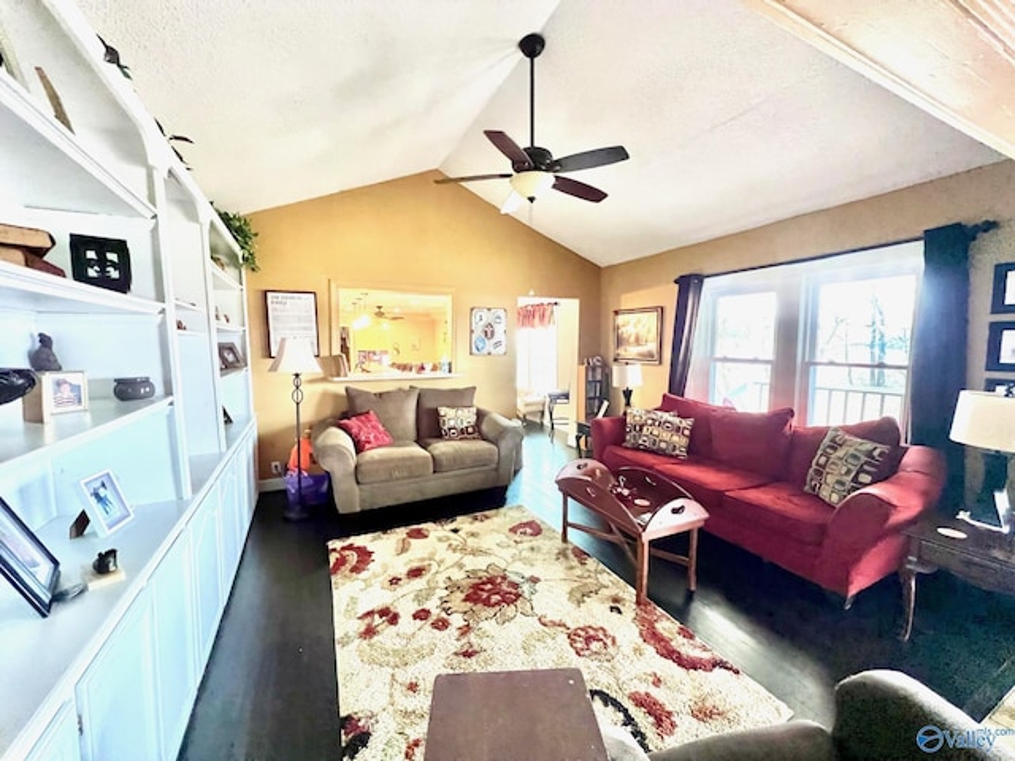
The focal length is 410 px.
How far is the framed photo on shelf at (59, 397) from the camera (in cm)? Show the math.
Edges: (22, 399), (89, 399)
Actual span: about 20.9 cm
Apparent span = 89 - 22 = 67 px
Depth = focal length * actual span / apparent span = 410 * 20.9 / 67 = 127.9 cm
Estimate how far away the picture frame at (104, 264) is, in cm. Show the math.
Edges: (70, 263), (131, 263)
Actual span: about 20.5 cm
Apparent span = 131 - 70 = 61 px
Depth = focal length * actual span / apparent span = 410 * 20.5 / 61 = 137.8 cm
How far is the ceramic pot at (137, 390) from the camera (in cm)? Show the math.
Edges: (113, 390), (155, 387)
Actual span: about 15.4 cm
Apparent span = sqrt((155 - 113)^2 + (390 - 387)^2) = 42 px
Depth = focal length * actual span / apparent span = 410 * 15.4 / 42 = 150.3 cm
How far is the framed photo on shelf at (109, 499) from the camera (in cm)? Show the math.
Edges: (89, 476), (116, 531)
Actual span: about 20.7 cm
Apparent span = sqrt((116 - 89)^2 + (531 - 476)^2) = 61 px
Depth = focal length * actual span / apparent span = 410 * 20.7 / 61 = 139.1 cm
